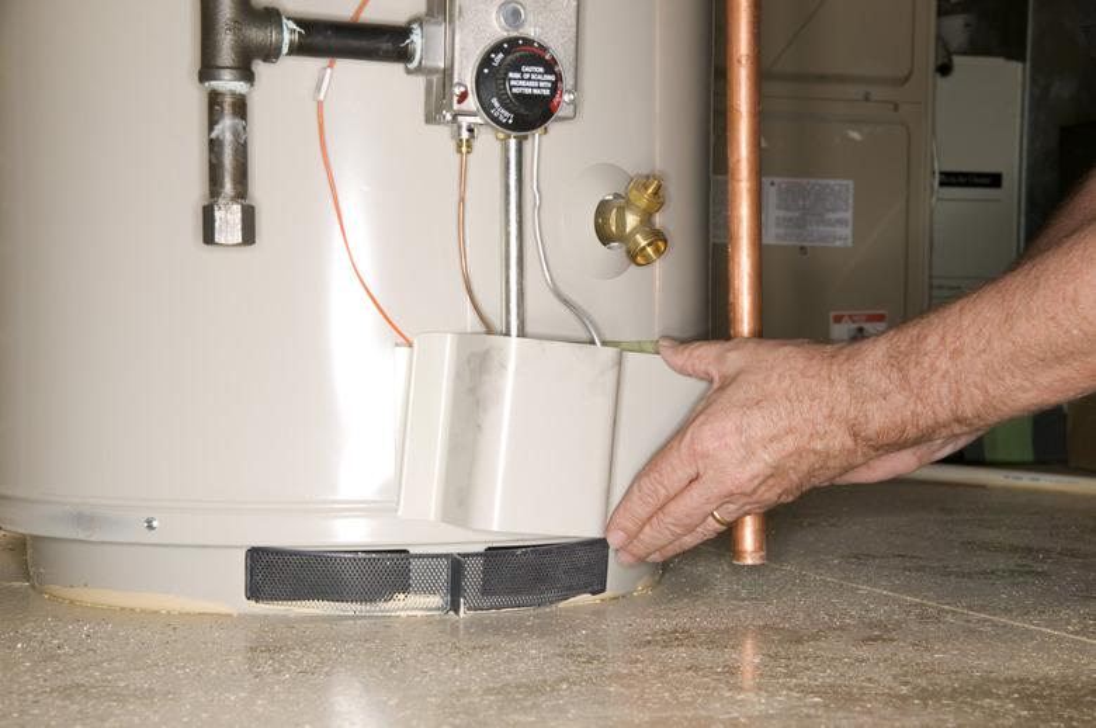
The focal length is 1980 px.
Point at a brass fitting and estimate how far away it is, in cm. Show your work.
Position in the image: (634, 221)
Edges: (633, 263), (640, 176)
Span in pixels = sqrt((640 - 633)^2 + (263 - 176)^2) = 87 px
True span: about 6.3 cm
Depth = focal length * true span / span in pixels = 1980 * 6.3 / 87 = 143.4 cm
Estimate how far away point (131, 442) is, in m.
1.404
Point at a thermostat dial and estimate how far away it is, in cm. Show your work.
Position in the image: (519, 85)
Edges: (519, 35), (520, 132)
Span in pixels = sqrt((520 - 519)^2 + (132 - 35)^2) = 97 px
True span: about 6.7 cm
Depth = focal length * true span / span in pixels = 1980 * 6.7 / 97 = 136.8 cm
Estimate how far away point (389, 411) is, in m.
1.405
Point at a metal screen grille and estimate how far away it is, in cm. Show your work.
Position in the image: (425, 579)
Edges: (248, 582), (604, 574)
Span in pixels = sqrt((604 - 248)^2 + (582 - 574)^2) = 356 px
True span: about 25.5 cm
Depth = focal length * true span / span in pixels = 1980 * 25.5 / 356 = 141.8 cm
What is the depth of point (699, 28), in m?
1.520
